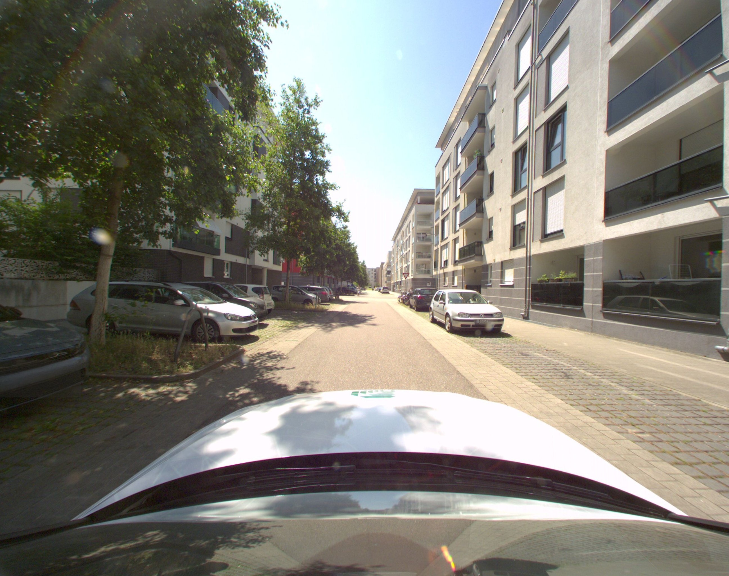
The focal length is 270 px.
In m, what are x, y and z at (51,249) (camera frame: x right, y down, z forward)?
(-10.58, -1.22, 9.09)

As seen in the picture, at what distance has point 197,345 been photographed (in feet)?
19.9

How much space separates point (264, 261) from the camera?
2580cm

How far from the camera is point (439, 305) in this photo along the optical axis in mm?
10299

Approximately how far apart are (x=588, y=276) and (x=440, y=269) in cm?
1999

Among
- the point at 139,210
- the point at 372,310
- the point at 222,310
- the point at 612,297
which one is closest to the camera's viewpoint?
the point at 139,210

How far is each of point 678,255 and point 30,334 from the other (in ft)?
45.8

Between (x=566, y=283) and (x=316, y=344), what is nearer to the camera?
(x=316, y=344)

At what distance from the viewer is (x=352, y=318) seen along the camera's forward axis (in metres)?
13.1

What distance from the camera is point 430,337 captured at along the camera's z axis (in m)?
8.03

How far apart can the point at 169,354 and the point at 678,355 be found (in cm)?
1064

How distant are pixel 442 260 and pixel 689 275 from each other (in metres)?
22.0

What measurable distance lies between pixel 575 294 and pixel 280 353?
402 inches

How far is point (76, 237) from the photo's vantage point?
9477mm

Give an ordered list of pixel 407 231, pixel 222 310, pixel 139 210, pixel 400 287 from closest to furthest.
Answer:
pixel 139 210, pixel 222 310, pixel 407 231, pixel 400 287

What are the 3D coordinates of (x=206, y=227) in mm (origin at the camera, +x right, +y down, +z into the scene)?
(-4792, -1702, 7998)

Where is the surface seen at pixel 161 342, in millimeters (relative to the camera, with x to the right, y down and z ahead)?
(-4489, 1207, 5894)

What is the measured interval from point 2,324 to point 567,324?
13.6 meters

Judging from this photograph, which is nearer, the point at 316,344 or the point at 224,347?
the point at 224,347

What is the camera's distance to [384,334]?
28.4ft

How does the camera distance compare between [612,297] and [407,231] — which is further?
[407,231]

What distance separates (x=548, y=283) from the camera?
11.4 m

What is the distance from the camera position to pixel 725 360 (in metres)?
5.51
